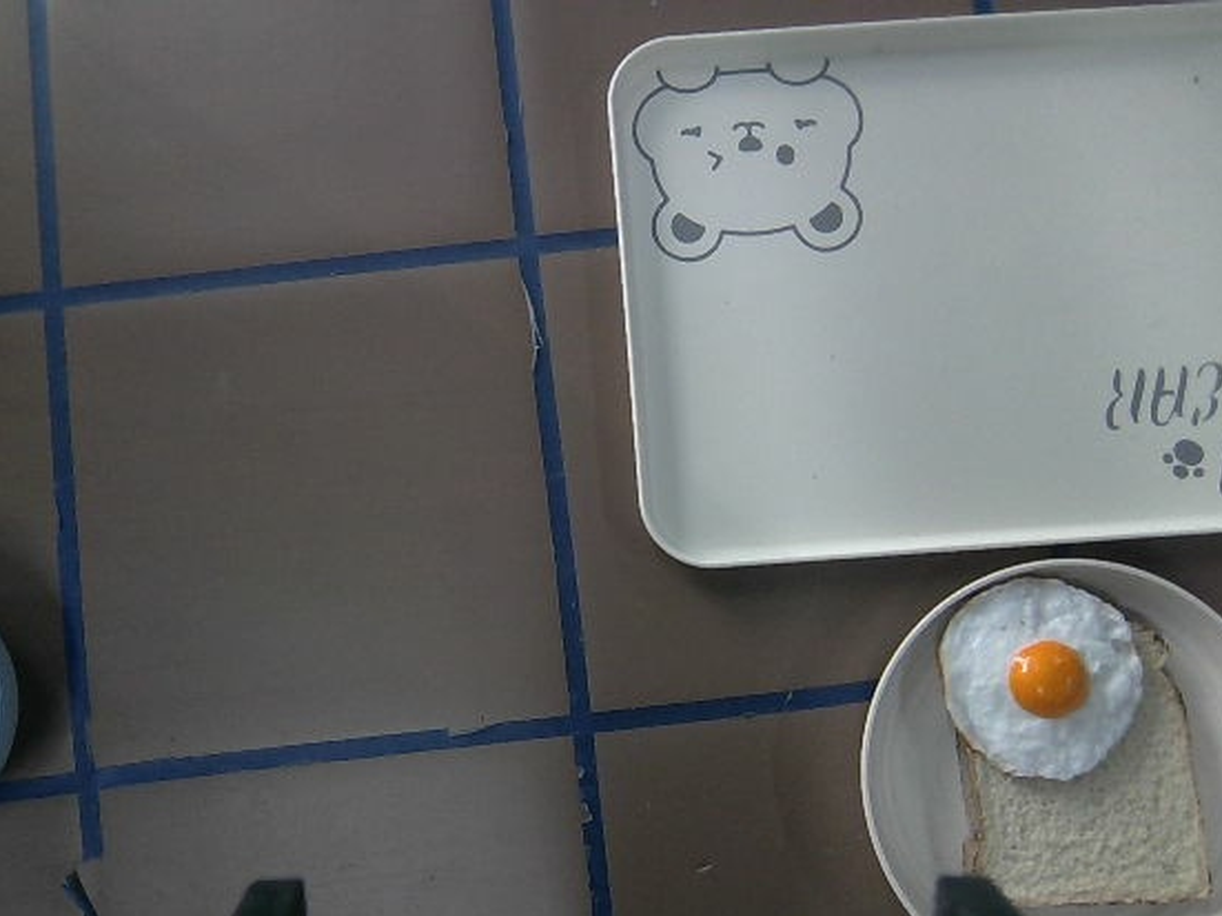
[request] Estimate depth: the egg.
(A) 29in (B) 18in (C) 48in
[reply] (B) 18in
[request] What gripper opening do I need for the egg?
(A) 6in (B) 9in (C) 2in (D) 4in
[reply] (D) 4in
[request] what is distance of the bread to the camera
(A) 18in (B) 142in (C) 36in (D) 72in
[reply] (A) 18in
